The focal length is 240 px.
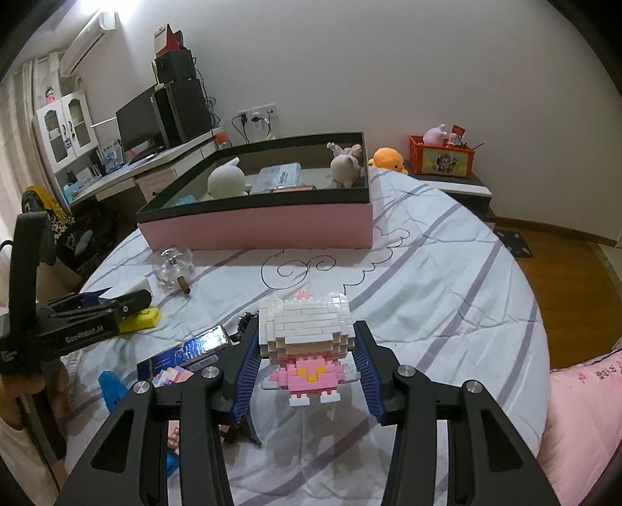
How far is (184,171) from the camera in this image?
3.247ft

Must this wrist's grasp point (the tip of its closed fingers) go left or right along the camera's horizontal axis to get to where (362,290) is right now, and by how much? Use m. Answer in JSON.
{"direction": "right", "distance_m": 0.040}

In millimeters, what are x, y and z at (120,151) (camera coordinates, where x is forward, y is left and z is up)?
(1403, 1579, 978)

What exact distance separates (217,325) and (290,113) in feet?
4.30

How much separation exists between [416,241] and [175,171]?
3.619 ft

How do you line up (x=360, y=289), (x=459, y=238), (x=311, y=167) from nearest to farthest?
1. (x=360, y=289)
2. (x=459, y=238)
3. (x=311, y=167)

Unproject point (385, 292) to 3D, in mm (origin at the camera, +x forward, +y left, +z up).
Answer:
(166, -58, -18)

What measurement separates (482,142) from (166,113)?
1.73 m

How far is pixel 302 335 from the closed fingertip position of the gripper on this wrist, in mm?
39

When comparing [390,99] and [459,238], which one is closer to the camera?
[459,238]

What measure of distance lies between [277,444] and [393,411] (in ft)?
0.25

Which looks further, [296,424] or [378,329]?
[378,329]

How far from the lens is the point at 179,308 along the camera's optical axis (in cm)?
18.9

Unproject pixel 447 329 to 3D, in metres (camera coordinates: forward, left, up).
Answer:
(0.133, -0.092, -0.040)

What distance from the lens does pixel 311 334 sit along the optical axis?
92mm

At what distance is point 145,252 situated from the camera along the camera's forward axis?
0.899 ft

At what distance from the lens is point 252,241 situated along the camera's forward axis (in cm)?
22.9

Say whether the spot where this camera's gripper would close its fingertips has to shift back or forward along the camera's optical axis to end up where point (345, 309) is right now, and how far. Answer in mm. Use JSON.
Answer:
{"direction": "back", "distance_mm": 18}

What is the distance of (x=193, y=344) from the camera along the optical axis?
14.6 cm

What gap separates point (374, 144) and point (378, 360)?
4.389ft

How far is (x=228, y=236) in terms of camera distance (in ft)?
0.76

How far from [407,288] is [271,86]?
53.24 inches

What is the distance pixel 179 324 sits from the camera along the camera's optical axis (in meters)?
0.17

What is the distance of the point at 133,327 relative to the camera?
0.564 ft

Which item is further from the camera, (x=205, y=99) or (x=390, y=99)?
(x=205, y=99)

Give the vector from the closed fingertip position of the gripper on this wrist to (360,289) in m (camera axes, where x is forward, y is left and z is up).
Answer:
(0.045, -0.039, 0.020)

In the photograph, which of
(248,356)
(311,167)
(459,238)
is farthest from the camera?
(311,167)
